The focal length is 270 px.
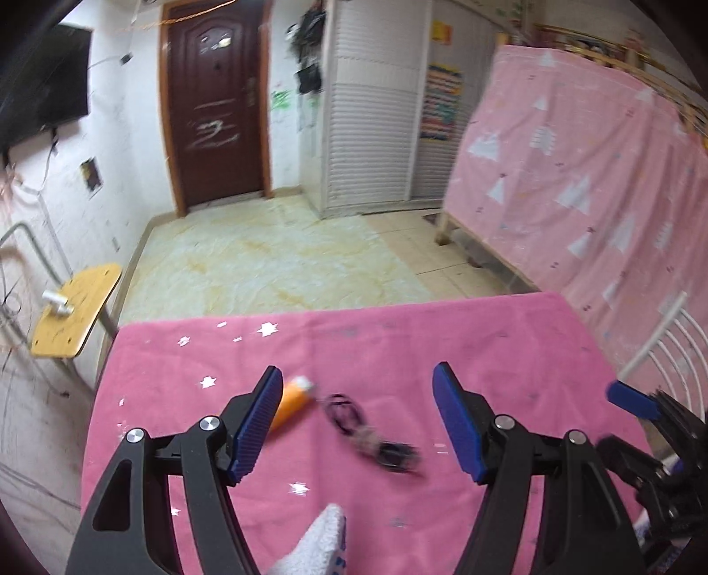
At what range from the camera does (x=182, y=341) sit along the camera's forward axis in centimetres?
22.2

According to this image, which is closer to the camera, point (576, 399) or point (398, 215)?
point (576, 399)

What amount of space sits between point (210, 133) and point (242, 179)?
540 millimetres

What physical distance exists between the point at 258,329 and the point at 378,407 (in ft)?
0.426

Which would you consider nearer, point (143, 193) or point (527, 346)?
point (527, 346)

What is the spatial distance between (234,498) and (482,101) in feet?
6.287

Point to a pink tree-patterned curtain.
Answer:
[588, 177]

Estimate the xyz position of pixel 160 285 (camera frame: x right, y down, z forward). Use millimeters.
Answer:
(-1213, -103, 1369)

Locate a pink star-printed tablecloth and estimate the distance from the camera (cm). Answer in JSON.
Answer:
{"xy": [465, 354], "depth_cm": 24.1}

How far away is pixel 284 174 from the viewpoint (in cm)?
221.6

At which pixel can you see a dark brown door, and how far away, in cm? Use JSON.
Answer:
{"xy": [212, 102], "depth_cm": 152.9}

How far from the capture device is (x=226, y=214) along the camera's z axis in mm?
2028

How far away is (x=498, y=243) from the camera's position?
53.59 inches

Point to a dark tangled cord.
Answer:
(367, 433)

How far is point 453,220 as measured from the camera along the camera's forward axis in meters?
1.620

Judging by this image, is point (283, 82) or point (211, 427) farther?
point (283, 82)

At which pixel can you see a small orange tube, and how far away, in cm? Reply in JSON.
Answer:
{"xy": [292, 404], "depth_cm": 18.4}

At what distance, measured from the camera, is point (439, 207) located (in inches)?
92.68

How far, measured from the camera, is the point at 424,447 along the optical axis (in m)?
0.176

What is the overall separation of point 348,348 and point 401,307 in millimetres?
78

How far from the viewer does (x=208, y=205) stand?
6.895ft

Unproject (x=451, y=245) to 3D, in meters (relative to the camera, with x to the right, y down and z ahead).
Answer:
(0.692, -0.407, 1.868)
